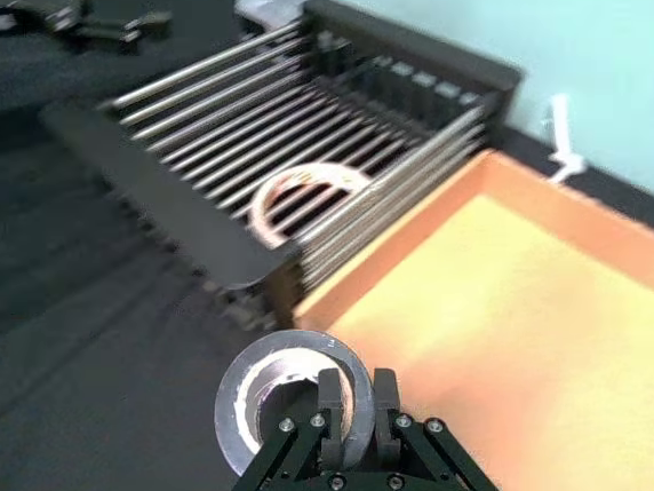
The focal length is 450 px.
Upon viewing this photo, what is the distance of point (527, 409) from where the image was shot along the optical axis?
9.53 inches

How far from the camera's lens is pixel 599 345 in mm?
266

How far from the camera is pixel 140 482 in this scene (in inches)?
8.96

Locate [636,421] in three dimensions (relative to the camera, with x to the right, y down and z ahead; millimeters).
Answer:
(167, 95, 235)

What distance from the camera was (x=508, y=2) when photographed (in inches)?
14.61

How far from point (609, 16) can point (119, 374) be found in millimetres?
413

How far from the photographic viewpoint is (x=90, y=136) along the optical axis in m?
0.278

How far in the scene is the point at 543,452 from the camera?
0.745ft

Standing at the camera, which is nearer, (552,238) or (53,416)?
(53,416)

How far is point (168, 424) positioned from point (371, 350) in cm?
12.0

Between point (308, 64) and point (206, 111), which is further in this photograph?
point (308, 64)

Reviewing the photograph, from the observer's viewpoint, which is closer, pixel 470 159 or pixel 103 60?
pixel 470 159

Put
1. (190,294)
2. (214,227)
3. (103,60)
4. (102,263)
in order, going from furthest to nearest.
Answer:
(103,60) > (102,263) > (190,294) > (214,227)

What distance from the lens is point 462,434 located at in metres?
0.235

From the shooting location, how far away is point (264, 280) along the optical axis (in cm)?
20.3

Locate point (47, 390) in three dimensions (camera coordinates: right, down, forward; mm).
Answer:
(-161, 84, 262)

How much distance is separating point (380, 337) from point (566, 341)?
0.372 feet

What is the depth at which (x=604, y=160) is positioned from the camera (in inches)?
14.92

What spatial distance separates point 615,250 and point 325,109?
27.2 cm

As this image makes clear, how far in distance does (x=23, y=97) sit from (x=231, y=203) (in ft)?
1.013

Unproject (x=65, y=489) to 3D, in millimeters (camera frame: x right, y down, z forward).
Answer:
(-130, 122, 227)

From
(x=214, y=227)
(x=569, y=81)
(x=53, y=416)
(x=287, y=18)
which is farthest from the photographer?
(x=287, y=18)
